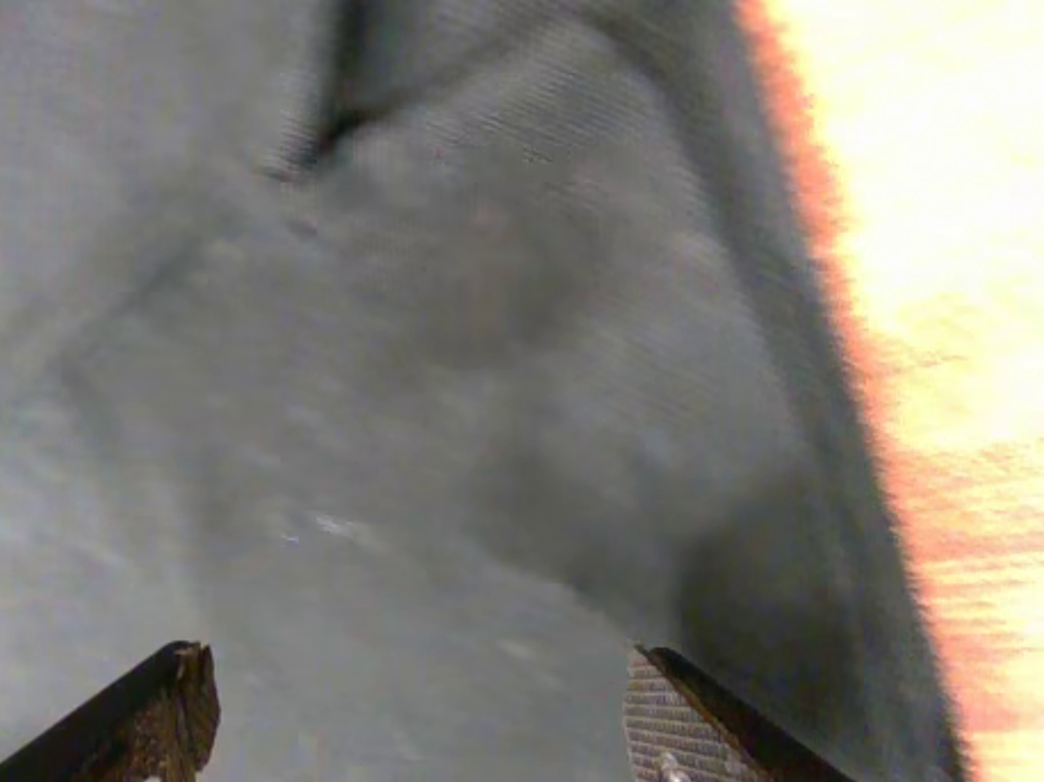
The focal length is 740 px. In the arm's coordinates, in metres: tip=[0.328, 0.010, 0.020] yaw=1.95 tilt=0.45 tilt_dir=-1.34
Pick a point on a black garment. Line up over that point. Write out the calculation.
Black garment: at (261, 329)
Where the gripper would land: (502, 558)
Offset right in the picture ≈ -0.046 m
Offset up in the picture ≈ 0.033 m
Picture right, in the arm's axes = (cos(yaw), sin(yaw)) = (cos(1.95), sin(1.95)) = (-0.370, 0.929)
Picture up, in the arm's axes = (-sin(yaw), cos(yaw)) = (-0.929, -0.370)
Move = offset right * picture right + offset up * picture up = -0.046 * (-0.370, 0.929) + 0.033 * (-0.929, -0.370) = (-0.014, -0.055) m
Goal = tip + move = (0.328, 0.010) + (-0.014, -0.055) = (0.314, -0.045) m
Distance to move = sqrt((-0.014)^2 + (-0.055)^2) = 0.057 m
Lined up to begin with (within 0.02 m)? 0.057 >= 0.02, so no
